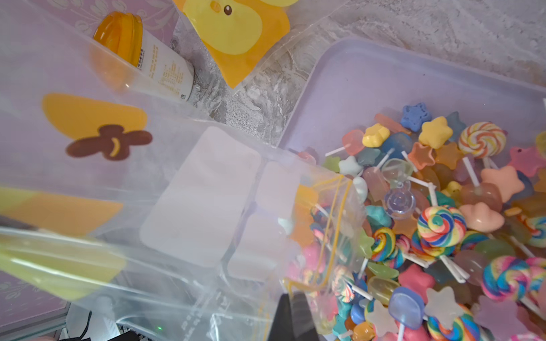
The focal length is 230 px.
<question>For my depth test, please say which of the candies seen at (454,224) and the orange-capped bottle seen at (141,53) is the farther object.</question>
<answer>The orange-capped bottle, I'd say.</answer>
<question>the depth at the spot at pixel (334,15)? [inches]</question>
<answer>10.0 in.</answer>
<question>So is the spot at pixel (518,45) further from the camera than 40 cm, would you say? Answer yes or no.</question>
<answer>no</answer>
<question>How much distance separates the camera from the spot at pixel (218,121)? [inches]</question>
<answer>About 13.7 in.</answer>
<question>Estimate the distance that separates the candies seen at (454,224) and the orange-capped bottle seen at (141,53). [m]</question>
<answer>About 0.380 m, straight-line.</answer>
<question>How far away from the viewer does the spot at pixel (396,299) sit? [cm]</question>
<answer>14.3 cm from the camera.</answer>
